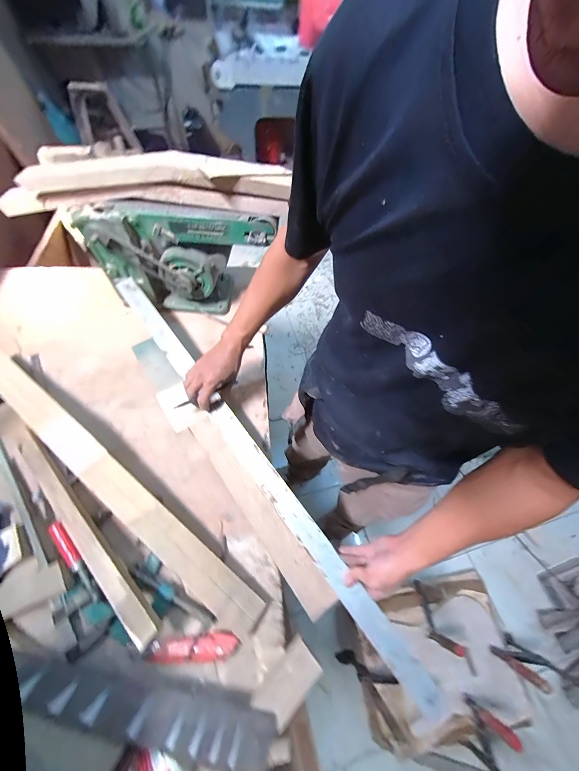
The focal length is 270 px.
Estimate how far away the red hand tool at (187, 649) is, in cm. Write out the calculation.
Edge pixels: (145, 657), (240, 642)
True size across the view: about 15.5 cm
Size in pixels = sqrt((240 - 145)^2 + (657 - 642)^2) = 96 px
Distance from the camera = focal length * true size / size in pixels = 270 * 15.5 / 96 = 43.6 cm
